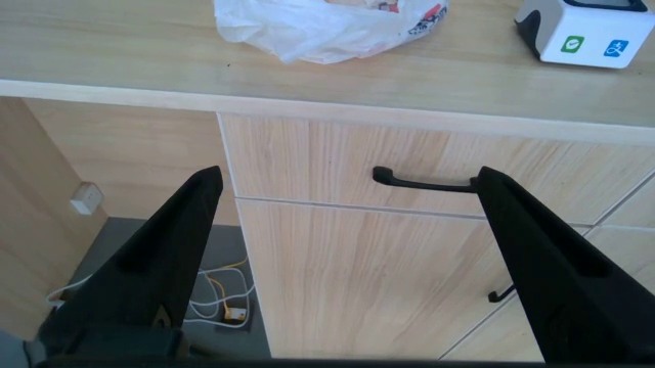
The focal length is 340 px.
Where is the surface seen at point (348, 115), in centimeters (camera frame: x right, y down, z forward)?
(1.9, -6.4, 29.7)

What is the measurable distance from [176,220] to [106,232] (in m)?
1.396

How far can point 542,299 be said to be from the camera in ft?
0.299

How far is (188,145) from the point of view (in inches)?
39.24

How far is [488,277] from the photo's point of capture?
19.24 inches

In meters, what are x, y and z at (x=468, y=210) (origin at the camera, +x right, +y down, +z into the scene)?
(0.163, 0.025, 0.389)

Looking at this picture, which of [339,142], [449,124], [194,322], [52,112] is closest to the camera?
[449,124]

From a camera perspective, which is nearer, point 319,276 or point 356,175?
point 356,175

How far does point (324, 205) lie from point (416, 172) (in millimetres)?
115

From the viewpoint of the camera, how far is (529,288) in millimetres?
98

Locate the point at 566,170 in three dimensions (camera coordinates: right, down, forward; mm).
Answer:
(232, -17, 325)

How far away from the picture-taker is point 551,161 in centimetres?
32.1

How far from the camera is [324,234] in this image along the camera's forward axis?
0.450 metres

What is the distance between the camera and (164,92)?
0.928ft

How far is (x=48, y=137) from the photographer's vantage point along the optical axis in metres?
0.987

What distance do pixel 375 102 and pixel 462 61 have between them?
0.394ft

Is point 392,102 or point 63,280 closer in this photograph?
point 392,102

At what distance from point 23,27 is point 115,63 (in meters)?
0.139

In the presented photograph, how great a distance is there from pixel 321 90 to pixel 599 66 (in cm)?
28.9

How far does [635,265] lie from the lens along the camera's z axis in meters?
0.431

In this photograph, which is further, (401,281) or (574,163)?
(401,281)

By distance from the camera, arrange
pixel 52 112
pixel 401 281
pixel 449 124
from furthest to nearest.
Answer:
pixel 52 112 → pixel 401 281 → pixel 449 124

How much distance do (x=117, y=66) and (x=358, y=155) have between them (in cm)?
24.0
